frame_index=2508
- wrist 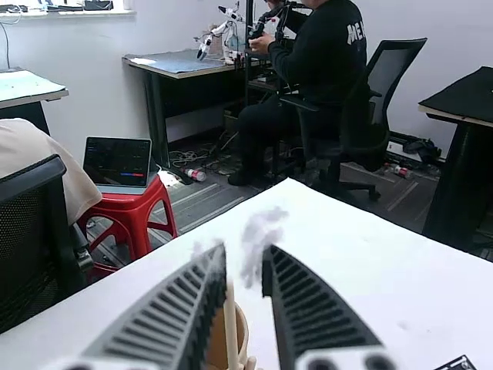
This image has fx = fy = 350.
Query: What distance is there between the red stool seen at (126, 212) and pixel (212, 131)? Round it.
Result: 1.5 meters
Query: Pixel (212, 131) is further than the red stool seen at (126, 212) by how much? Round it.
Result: 1.4 meters
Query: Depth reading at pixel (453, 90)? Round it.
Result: 1.3 meters
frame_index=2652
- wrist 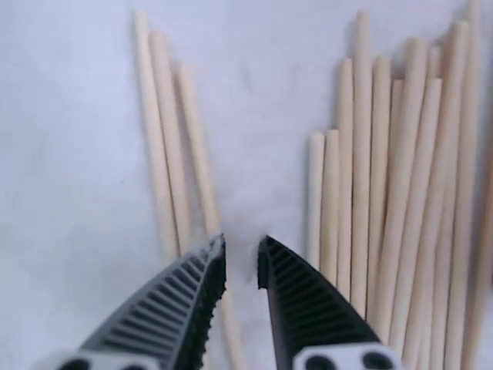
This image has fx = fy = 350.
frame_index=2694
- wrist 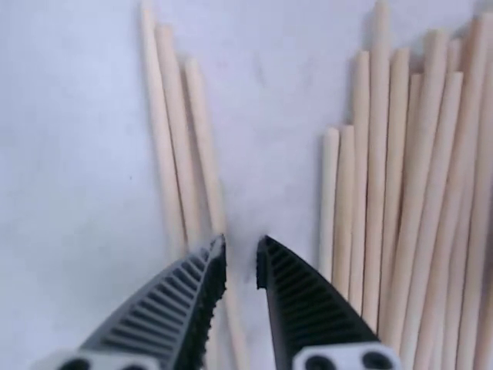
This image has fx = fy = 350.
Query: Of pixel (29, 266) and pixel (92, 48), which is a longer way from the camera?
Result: Pixel (29, 266)
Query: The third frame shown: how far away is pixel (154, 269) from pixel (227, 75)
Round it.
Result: 0.1 meters
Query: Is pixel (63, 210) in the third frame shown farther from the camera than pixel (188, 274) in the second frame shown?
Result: Yes
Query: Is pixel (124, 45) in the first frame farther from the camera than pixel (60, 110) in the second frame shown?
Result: Yes
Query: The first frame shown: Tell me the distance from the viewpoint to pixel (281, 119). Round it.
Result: 1.7 meters
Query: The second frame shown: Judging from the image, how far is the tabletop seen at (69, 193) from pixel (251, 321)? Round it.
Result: 0.1 meters
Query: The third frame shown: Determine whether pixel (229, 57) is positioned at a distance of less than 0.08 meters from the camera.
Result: No
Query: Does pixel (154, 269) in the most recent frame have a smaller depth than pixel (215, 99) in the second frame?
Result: No
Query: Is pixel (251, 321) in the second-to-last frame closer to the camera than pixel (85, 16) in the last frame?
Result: No
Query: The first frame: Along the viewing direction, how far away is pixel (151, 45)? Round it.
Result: 2.1 meters
